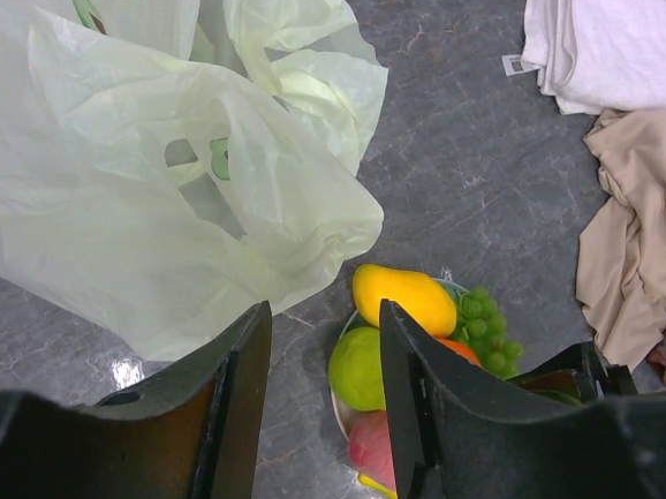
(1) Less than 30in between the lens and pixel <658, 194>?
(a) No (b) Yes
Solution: b
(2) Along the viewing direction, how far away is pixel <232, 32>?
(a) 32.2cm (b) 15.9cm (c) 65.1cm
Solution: a
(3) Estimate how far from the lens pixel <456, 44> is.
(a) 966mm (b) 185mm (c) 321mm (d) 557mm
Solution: d
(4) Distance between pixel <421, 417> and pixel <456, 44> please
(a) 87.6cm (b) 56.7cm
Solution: b
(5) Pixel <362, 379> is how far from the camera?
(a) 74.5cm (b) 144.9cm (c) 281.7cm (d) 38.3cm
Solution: d
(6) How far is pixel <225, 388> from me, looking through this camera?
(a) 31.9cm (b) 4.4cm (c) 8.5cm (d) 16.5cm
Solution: c
